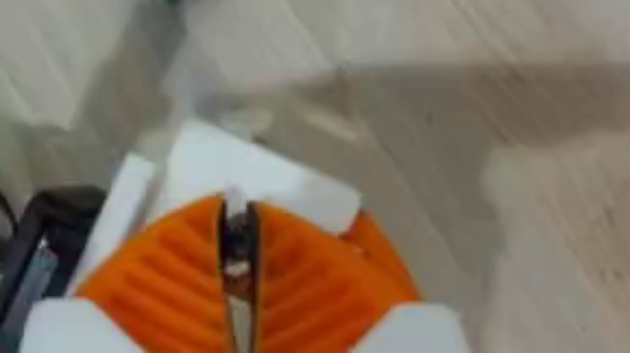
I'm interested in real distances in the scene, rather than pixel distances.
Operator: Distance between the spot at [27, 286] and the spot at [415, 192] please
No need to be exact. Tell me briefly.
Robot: Close to 224mm.
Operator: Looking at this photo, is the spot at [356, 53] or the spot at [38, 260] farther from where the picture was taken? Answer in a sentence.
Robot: The farther one is the spot at [356, 53].
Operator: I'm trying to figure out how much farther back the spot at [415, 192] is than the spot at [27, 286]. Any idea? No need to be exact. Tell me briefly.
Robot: Estimated 187mm.
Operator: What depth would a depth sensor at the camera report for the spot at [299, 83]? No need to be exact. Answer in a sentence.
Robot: The depth is 383mm.
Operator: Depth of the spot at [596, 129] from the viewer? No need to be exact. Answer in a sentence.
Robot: That's 378mm.
